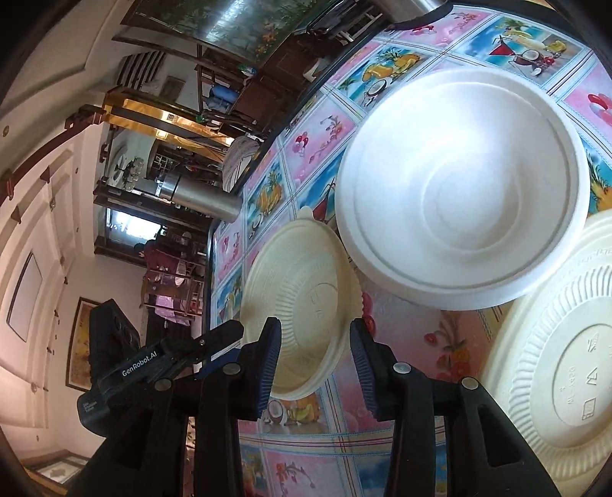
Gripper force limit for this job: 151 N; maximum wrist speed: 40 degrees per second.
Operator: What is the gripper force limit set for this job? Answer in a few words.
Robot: 151 N
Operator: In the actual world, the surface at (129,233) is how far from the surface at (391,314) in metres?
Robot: 5.41 m
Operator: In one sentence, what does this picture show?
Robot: A black gripper reaches over a table with a colourful patterned cover, where pale disposable-looking dishes are laid out in a furnished room.
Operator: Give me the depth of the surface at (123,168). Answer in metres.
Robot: 4.00 m
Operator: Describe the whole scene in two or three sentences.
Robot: A wide-angle wrist view, turned on its side, shows a black gripper above a table covered in a bright patchwork of fruit and beach pictures. A white round bowl and cream-coloured dishes with ridged rims rest on the cover. Behind them is a room with pale walls, dark wooden furniture, framed pictures and a bright opening.
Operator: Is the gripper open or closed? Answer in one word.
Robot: Open
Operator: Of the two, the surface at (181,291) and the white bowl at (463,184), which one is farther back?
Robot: the surface at (181,291)
